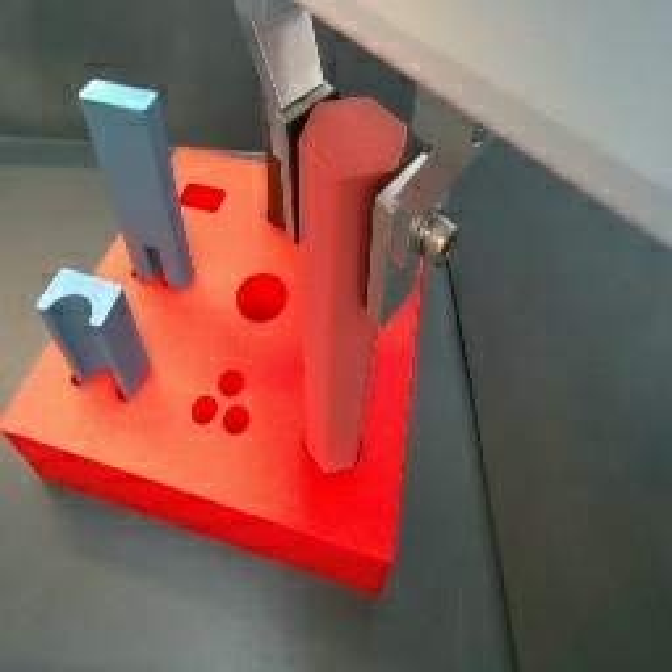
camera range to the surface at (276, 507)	21.6cm
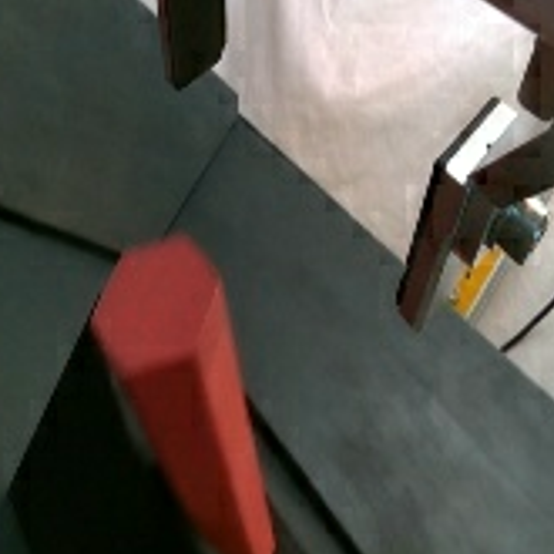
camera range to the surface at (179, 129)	55.7cm
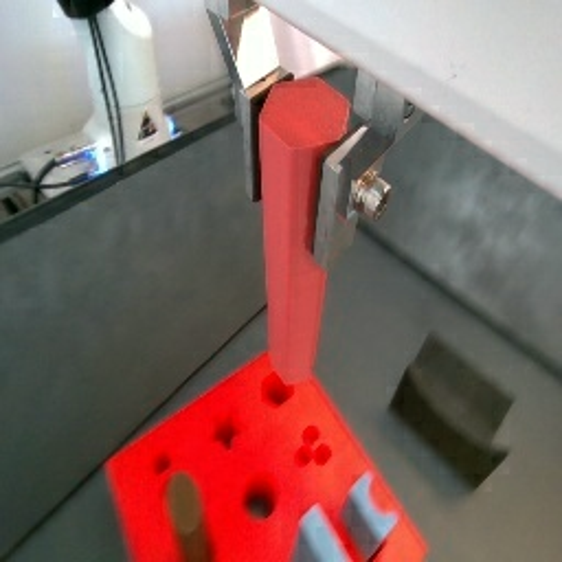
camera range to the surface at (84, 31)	49.7cm
